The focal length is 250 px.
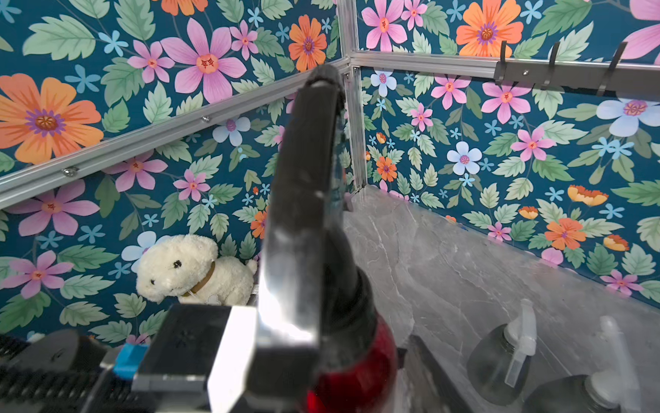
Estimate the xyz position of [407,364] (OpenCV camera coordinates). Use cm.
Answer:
(2.9, 5.4, 9.2)

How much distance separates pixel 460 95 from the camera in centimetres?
56.6

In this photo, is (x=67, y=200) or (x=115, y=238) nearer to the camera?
(x=67, y=200)

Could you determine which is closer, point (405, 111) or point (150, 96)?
point (150, 96)

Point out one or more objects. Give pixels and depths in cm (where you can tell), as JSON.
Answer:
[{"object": "black nozzle", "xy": [305, 204], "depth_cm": 4.8}, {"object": "red bottle", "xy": [350, 381]}]

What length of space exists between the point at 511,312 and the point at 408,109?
505mm

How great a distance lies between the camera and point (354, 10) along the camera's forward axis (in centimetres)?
64.6

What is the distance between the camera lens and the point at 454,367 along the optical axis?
0.461m

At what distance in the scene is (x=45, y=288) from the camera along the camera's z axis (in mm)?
450

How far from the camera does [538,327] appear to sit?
485 millimetres

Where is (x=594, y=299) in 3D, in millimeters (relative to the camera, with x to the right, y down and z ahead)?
(560, 184, 508)

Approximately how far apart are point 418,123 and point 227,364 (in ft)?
2.273

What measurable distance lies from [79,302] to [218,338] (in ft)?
1.878

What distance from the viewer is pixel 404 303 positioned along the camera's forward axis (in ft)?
1.857

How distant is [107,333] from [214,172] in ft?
1.205

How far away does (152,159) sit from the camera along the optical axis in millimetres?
491

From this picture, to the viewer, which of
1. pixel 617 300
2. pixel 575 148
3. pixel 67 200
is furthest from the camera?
pixel 617 300

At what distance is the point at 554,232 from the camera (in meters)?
0.557
